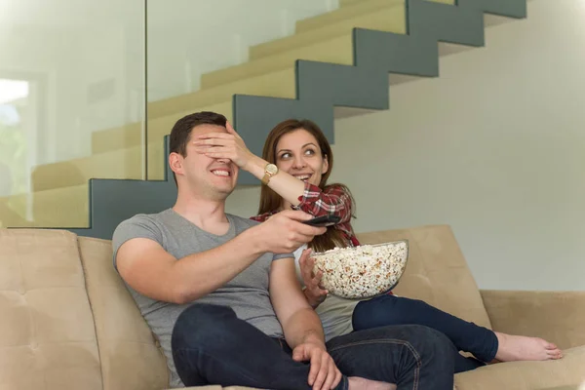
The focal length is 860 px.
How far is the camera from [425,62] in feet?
12.5

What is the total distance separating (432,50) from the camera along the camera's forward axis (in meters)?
3.83

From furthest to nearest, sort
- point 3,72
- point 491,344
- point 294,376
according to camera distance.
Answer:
1. point 3,72
2. point 491,344
3. point 294,376

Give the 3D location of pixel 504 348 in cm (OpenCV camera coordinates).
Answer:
(57, 41, 228)

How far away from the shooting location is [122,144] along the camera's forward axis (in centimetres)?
311

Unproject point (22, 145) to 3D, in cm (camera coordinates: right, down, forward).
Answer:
(-93, -17, 294)

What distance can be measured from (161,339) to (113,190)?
107 centimetres

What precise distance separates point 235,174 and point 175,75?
1118 mm

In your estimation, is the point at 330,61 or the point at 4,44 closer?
the point at 4,44

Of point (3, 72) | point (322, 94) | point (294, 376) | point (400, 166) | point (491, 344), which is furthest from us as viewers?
point (400, 166)

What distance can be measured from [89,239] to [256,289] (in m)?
0.45

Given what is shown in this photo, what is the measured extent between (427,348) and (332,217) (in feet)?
1.33

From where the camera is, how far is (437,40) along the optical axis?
3855 mm

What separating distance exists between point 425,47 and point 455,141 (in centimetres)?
151

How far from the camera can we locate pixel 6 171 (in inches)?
114

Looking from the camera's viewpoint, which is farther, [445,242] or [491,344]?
[445,242]

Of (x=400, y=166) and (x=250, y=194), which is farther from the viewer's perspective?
(x=400, y=166)

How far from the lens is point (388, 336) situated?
194cm

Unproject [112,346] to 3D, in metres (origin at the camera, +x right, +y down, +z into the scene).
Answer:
(-0.43, 0.36, 2.03)

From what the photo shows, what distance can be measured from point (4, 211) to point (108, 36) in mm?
745

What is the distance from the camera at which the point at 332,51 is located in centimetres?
365

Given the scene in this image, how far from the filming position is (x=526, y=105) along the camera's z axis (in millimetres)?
4945

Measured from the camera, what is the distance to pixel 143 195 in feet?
10.0
